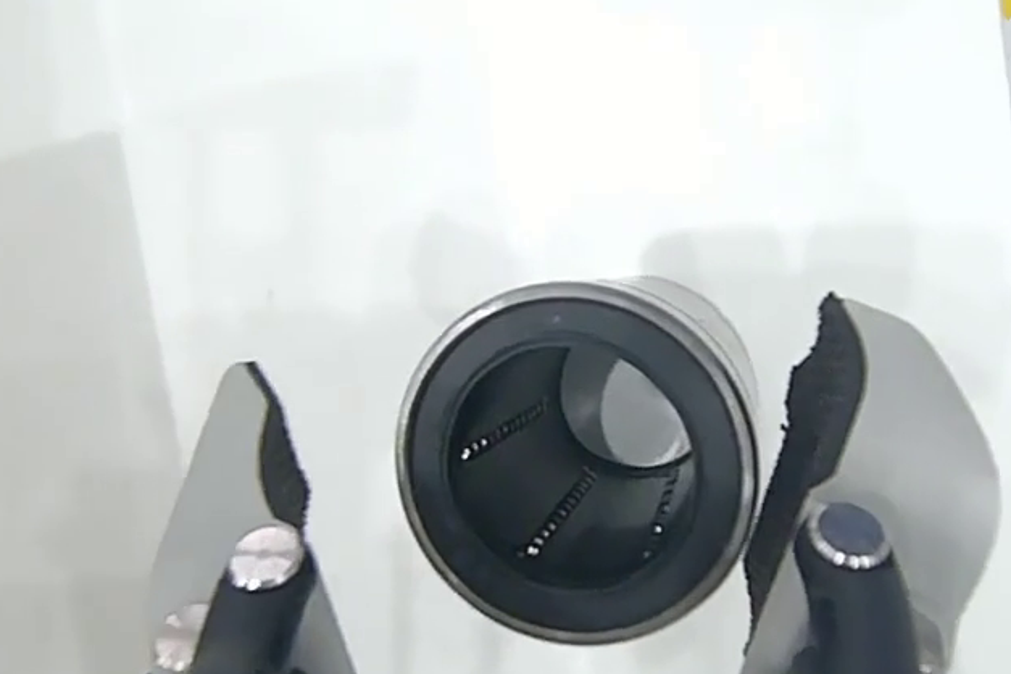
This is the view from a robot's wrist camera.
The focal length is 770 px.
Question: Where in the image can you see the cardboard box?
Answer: Cardboard box not visible

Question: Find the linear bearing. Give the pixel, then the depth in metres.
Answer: (576, 465), 0.154 metres

